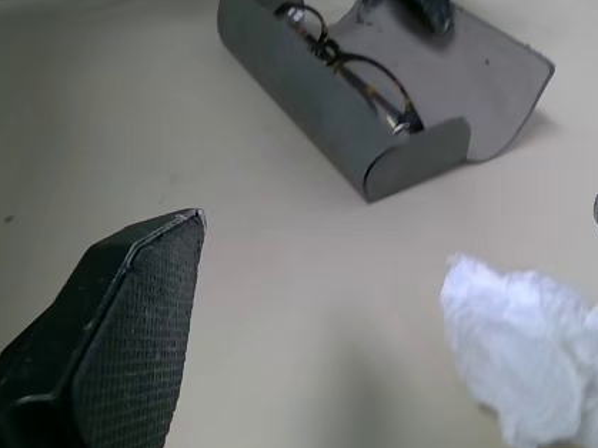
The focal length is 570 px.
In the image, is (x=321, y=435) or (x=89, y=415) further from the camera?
(x=321, y=435)

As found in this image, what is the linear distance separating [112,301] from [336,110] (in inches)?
7.37

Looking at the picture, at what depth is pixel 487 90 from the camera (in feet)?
0.932

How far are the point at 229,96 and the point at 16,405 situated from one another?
0.815 feet

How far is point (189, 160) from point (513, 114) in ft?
0.523

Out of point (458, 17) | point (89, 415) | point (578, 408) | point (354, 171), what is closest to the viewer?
point (89, 415)

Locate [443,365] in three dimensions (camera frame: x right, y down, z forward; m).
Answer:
(0.048, 0.047, 0.187)

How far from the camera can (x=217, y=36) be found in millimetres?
334

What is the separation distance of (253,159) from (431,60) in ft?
0.400

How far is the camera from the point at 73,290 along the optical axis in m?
0.070

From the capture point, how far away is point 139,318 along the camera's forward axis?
7.5 centimetres

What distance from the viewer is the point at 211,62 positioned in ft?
1.031

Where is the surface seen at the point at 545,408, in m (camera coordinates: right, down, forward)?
(0.069, 0.052, 0.156)

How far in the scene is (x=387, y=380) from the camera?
182 millimetres

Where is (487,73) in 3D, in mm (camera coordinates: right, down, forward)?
(99, -79, 285)

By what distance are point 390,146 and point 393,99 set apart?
0.065m

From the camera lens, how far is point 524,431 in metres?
0.161

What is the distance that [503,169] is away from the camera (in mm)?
264

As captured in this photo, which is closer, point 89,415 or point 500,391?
point 89,415

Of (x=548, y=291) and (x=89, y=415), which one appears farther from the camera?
(x=548, y=291)

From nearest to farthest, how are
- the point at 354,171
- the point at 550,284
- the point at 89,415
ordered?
the point at 89,415 < the point at 550,284 < the point at 354,171

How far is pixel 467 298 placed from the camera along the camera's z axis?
184 millimetres

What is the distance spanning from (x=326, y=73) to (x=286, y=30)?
0.036 meters
